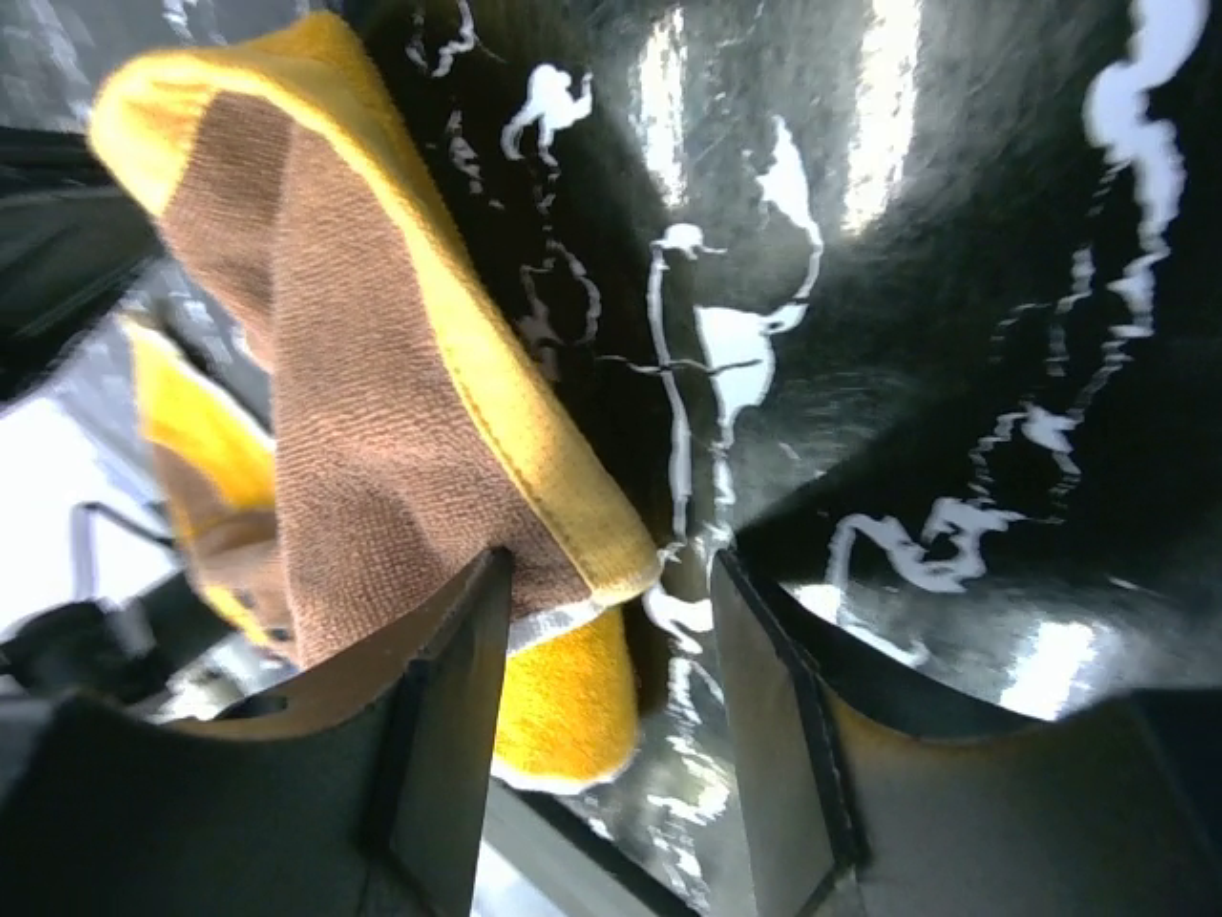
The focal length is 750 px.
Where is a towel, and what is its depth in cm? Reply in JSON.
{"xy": [426, 447], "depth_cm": 13.7}
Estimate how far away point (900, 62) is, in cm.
8.0
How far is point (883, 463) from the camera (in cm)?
11.2
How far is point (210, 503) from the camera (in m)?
0.35
